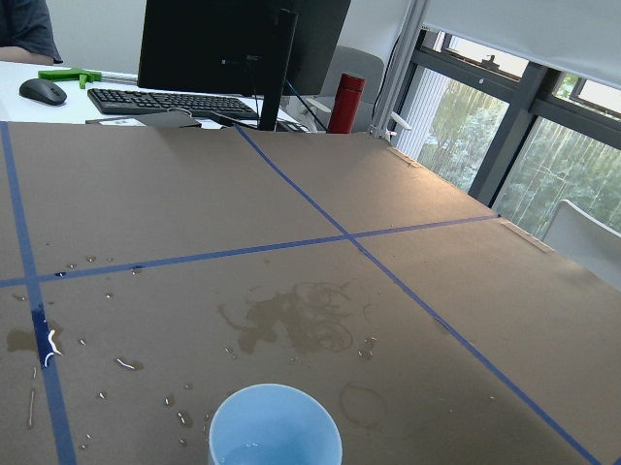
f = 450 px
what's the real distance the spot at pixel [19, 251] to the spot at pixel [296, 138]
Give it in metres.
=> 0.620 metres.
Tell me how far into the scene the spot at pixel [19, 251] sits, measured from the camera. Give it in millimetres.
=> 457 millimetres.
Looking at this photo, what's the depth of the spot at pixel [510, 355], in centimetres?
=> 51.7 centimetres.
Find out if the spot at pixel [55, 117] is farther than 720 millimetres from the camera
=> Yep.
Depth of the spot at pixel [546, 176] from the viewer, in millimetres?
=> 2254 millimetres.
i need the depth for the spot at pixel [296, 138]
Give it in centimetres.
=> 97.1 centimetres.
